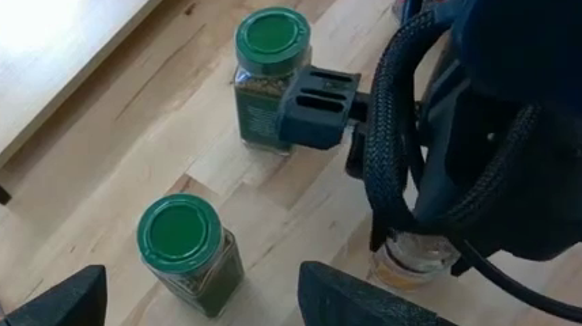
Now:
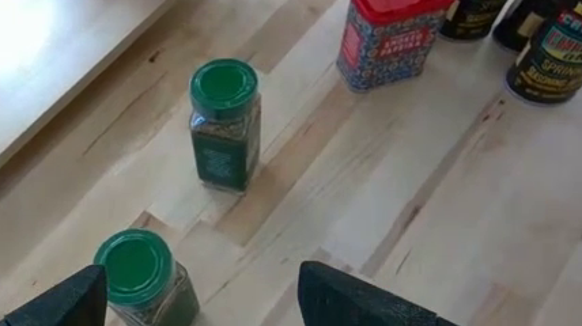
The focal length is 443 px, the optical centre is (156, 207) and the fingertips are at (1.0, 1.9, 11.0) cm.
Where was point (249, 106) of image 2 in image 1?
[299, 59]
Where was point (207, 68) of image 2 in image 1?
[254, 18]
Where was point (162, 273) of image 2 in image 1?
[210, 240]
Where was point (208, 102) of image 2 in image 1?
[255, 56]
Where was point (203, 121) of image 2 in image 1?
[249, 77]
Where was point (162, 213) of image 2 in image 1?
[203, 176]
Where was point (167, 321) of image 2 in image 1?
[213, 288]
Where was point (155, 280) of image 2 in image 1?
[203, 247]
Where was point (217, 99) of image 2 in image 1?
[265, 52]
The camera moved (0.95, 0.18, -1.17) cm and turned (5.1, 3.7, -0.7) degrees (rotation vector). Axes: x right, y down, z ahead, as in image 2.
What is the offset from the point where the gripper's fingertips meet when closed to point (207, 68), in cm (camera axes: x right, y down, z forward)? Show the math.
Same point in image 1: (254, 18)
Lens distortion: small
Corrected for the turn = (254, 18) rotated by (-5.1, -3.7, 0.7) degrees = (224, 66)
Parallax in x = 224 - 207 = 17 px
Pixels from centre = 224 - 156 = 68 px
Depth = (focal length * move right - pixels from centre * move ahead) / parallax = (443 * 0.95 - 68 * (-1.17)) / 17 = (420.85 - (-79.56)) / 17 = 500.41 / 17 = 29.4 cm
Right of the camera = (x - centre x) * depth / focal length = (207 - 156) * 29.4 / 443 = 3.4 cm
Down from the camera = (y - centre y) * depth / focal length = (68 - 207) * 29.4 / 443 = -9.2 cm
Offset = (right, down, depth) - fingertips = (3.4, -9.2, 29.4) - (1.0, 1.9, 11.0) = (2.4, -11.1, 18.4) cm
Between the fingers? no
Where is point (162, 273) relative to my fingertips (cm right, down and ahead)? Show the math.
Same point in image 1: (210, 240)
Lens distortion: small
Corrected for the turn = (210, 240) rotated by (-5.1, -3.7, 0.7) degrees = (181, 280)
Parallax in x = 181 - 162 = 19 px
Pixels from centre = 181 - 156 = 25 px
Depth = (focal length * move right - pixels from centre * move ahead) / parallax = (443 * 0.95 - 25 * (-1.17)) / 19 = (420.85 - (-29.25)) / 19 = 450.1 / 19 = 23.7 cm
Right of the camera = (x - centre x) * depth / focal length = (162 - 156) * 23.7 / 443 = 0.3 cm
Down from the camera = (y - centre y) * depth / focal length = (273 - 207) * 23.7 / 443 = 3.5 cm
Offset = (right, down, depth) - fingertips = (0.3, 3.5, 23.7) - (1.0, 1.9, 11.0) = (-0.7, 1.6, 12.7) cm
Between the fingers? no
